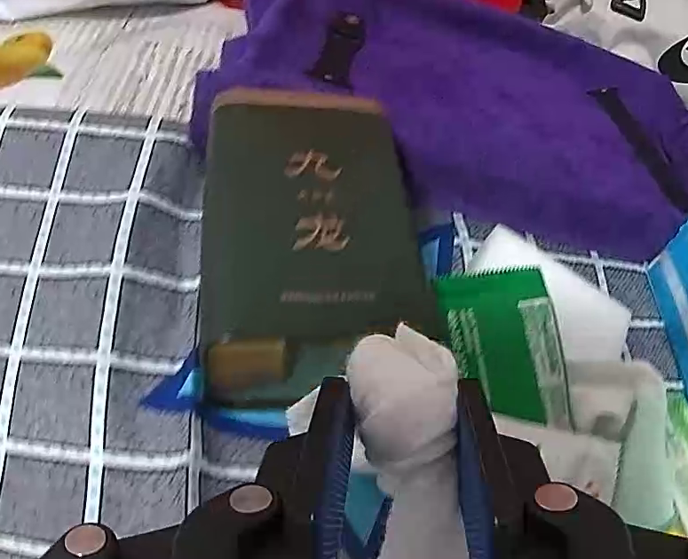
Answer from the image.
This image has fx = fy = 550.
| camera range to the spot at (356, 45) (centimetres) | 36.5 |
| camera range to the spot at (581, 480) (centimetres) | 17.5 |
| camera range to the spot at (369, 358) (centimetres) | 11.7 |
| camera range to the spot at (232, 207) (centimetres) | 18.7 |
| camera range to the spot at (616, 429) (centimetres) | 18.4 |
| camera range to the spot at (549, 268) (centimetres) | 23.5 |
